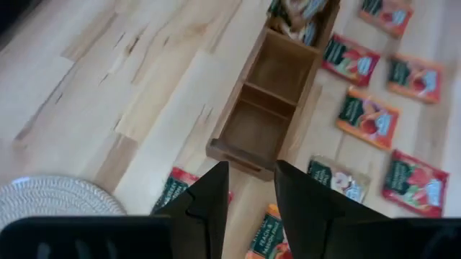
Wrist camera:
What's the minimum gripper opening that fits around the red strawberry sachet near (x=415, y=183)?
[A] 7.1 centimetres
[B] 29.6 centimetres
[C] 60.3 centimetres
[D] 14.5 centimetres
A
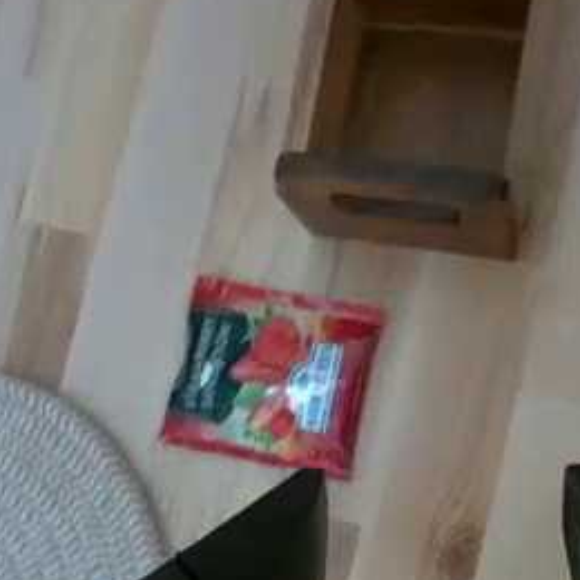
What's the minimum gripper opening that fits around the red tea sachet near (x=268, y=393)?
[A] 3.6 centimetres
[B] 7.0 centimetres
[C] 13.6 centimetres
B
